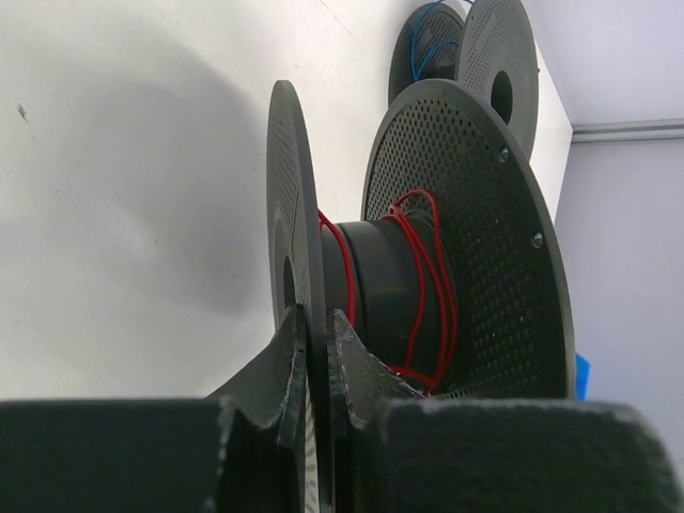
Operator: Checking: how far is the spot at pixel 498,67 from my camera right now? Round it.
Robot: 43 cm
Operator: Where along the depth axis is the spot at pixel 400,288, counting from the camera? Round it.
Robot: 18 cm
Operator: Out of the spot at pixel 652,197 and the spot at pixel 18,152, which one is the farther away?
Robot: the spot at pixel 652,197
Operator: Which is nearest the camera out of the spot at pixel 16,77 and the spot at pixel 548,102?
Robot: the spot at pixel 16,77
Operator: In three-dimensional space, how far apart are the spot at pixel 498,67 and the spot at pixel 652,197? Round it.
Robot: 58 cm
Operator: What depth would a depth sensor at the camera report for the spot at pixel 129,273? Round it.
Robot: 25 cm
